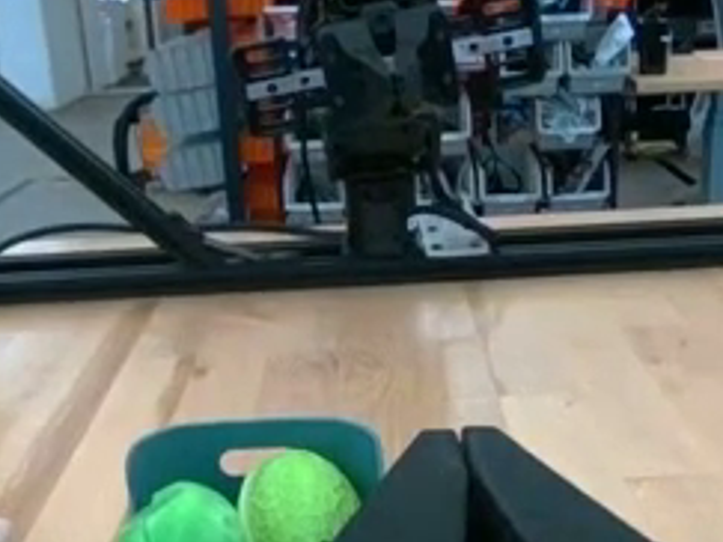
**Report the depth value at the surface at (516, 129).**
about 214.2 centimeters

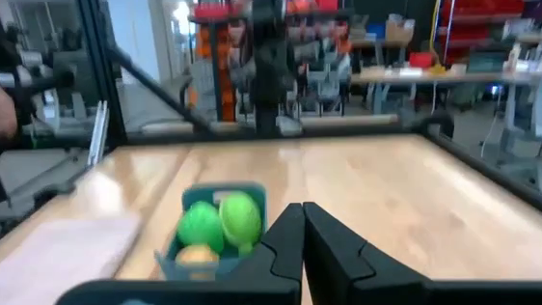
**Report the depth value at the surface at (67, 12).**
about 370.7 centimeters

